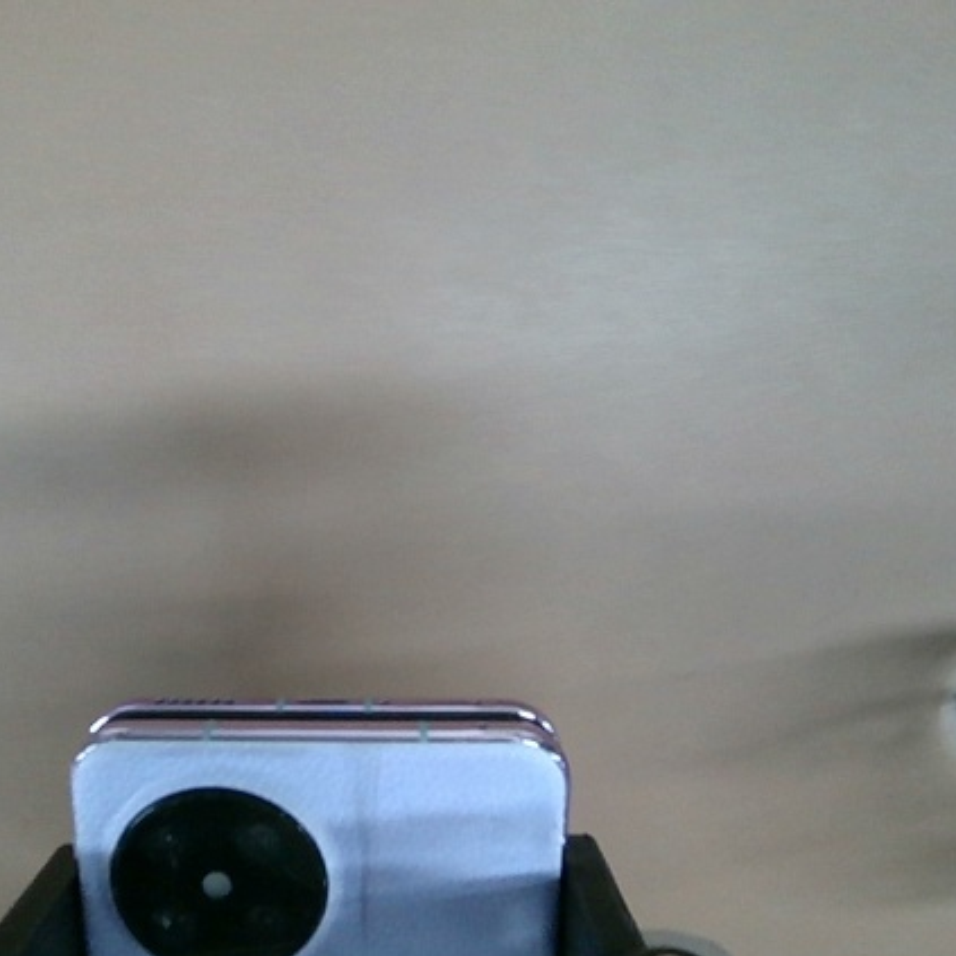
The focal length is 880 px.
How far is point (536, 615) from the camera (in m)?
0.294
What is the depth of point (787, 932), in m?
0.311
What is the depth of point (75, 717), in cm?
30.7
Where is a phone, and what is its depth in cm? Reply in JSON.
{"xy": [322, 880], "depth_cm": 12.4}
